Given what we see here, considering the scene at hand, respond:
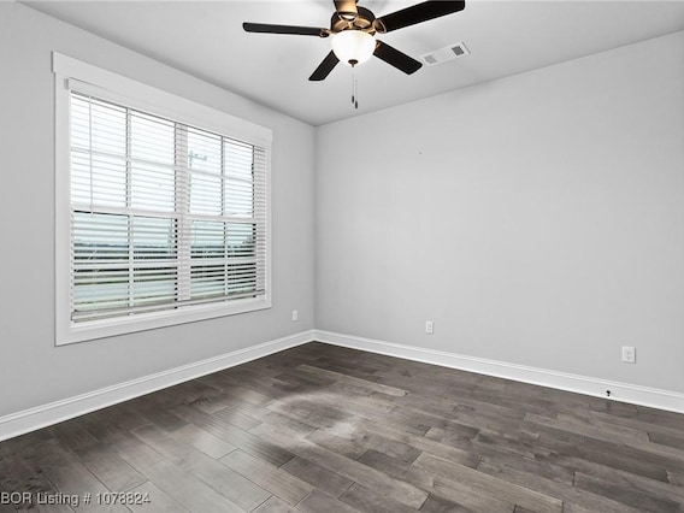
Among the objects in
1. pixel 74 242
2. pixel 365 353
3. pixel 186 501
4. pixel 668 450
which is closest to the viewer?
pixel 186 501

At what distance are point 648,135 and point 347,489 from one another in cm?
318

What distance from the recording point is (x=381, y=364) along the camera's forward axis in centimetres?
379

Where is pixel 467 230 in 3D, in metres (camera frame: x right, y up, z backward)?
(1.22, 0.25, -3.58)

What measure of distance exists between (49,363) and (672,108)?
15.5 feet

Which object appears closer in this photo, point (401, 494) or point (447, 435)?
point (401, 494)

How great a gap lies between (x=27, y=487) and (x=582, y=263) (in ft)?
12.6

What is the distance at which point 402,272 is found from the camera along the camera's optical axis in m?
4.04

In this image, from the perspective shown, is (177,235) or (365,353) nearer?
(177,235)

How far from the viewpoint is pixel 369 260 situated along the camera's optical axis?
169 inches

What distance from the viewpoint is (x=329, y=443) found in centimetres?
224

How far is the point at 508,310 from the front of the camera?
335 centimetres

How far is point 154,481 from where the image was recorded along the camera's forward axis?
74.5 inches

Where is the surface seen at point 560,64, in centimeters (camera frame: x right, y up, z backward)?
(183, 161, -307)

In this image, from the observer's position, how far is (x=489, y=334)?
136 inches

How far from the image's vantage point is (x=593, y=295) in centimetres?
296

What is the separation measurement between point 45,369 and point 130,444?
86 centimetres

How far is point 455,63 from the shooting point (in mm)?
3105

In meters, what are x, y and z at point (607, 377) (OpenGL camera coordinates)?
(2.10, -0.96, -2.90)

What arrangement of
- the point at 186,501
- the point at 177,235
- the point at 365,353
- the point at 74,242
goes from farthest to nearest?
the point at 365,353
the point at 177,235
the point at 74,242
the point at 186,501

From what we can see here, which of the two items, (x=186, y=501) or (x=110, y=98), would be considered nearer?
(x=186, y=501)

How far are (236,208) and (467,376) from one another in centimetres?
280

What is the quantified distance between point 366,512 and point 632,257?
2654mm
